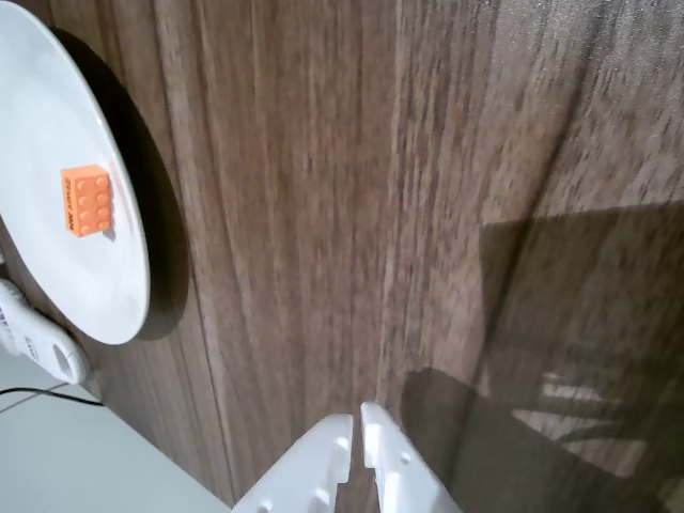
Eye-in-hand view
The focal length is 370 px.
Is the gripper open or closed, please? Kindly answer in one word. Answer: Closed
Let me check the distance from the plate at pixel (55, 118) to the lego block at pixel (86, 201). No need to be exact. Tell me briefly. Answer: approx 7 cm
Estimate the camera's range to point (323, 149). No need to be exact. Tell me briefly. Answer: I'd say 13 cm.
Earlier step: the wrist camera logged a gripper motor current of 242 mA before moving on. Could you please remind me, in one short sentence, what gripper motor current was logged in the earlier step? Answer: The gripper motor current logged earlier was 242 mA.
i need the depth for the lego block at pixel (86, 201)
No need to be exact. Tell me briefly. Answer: The lego block at pixel (86, 201) sits about 19 cm away.
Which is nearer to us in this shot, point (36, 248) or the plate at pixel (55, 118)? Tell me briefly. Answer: the plate at pixel (55, 118)
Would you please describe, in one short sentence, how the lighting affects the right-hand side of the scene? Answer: Dark shadows fall across the lower right of the surface, while the upper right is more brightly lit.
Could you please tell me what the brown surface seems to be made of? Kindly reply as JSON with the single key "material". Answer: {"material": "wood or wood-effect laminate"}
